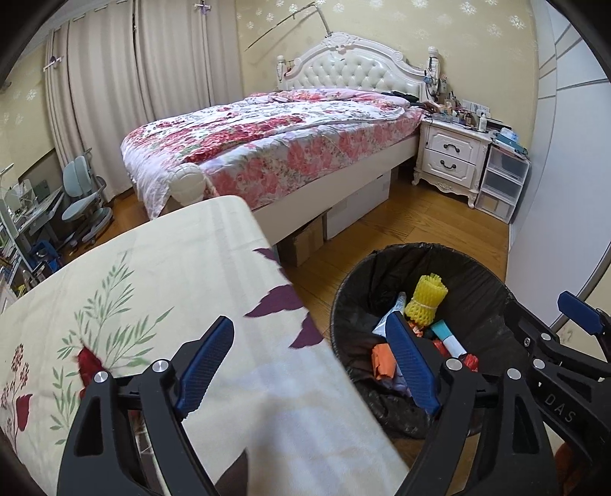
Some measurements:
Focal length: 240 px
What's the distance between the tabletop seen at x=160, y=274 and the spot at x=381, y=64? about 2.3 m
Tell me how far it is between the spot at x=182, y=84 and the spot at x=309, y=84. about 1.5 m
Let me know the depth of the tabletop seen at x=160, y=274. about 0.2 m
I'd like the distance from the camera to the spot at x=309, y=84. about 2.1 m
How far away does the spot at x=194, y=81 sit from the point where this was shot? about 2.0 m
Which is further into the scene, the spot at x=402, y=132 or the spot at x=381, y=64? the spot at x=381, y=64
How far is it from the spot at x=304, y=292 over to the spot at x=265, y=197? about 0.5 m
